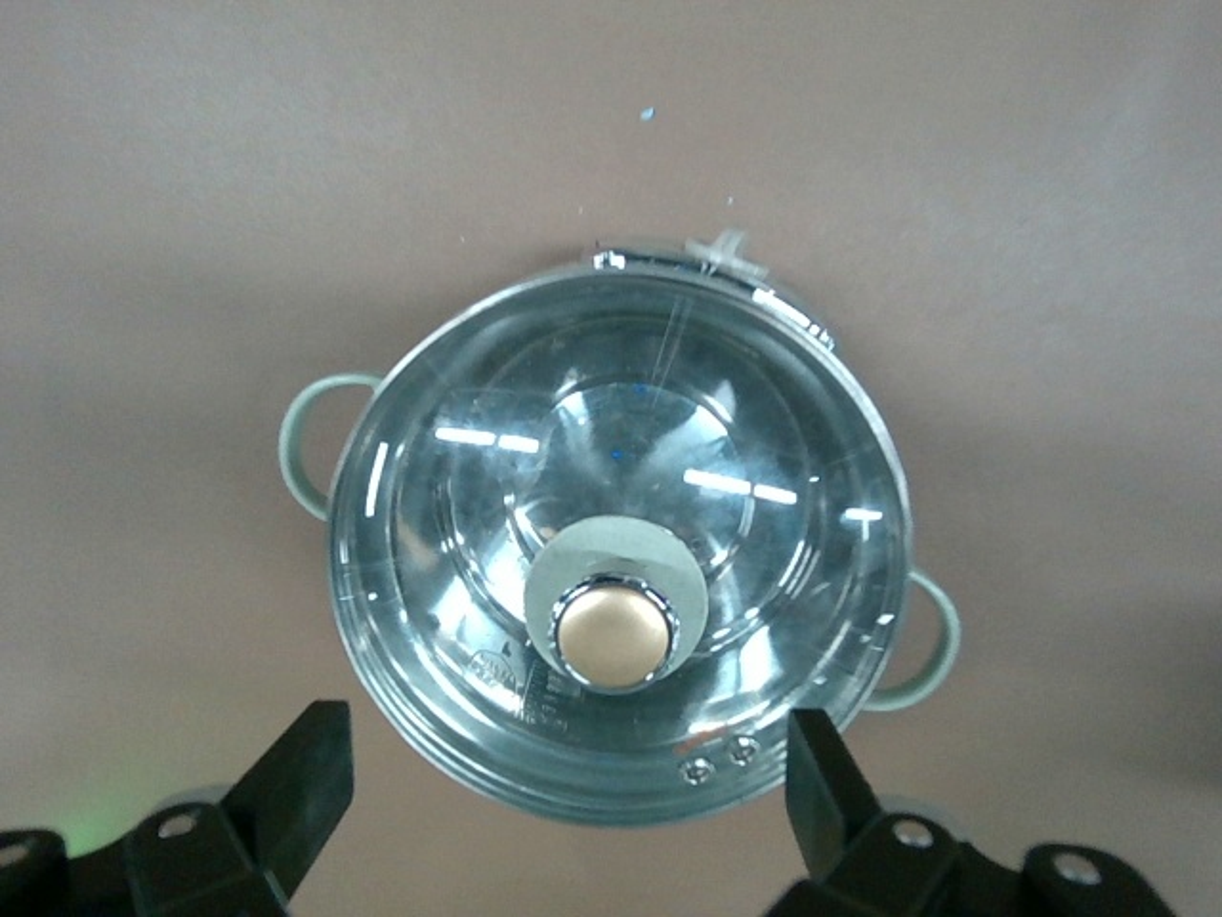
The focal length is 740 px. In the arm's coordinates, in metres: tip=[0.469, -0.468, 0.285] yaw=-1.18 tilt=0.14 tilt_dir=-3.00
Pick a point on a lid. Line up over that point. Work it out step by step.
Lid: pixel (621, 526)
Spot straight below the gripper: (594, 597)
Error right in the image ~ 0.009 m
Error up in the image ~ 0.016 m
Image right, in the arm's axes = (cos(yaw), sin(yaw)) = (cos(-1.18), sin(-1.18)) = (0.381, -0.925)
Image up, in the arm's axes = (-sin(yaw), cos(yaw)) = (0.925, 0.381)
Move = error right * image right + error up * image up = 0.009 * (0.381, -0.925) + 0.016 * (0.925, 0.381) = (0.018, -0.002) m
New position = tip + move = (0.469, -0.468) + (0.018, -0.002) = (0.487, -0.470) m
Length of the move = sqrt(0.018**2 + (-0.002)**2) = 0.018 m
Lined up before the move (within 0.02 m)? 0.018 < 0.02, so yes
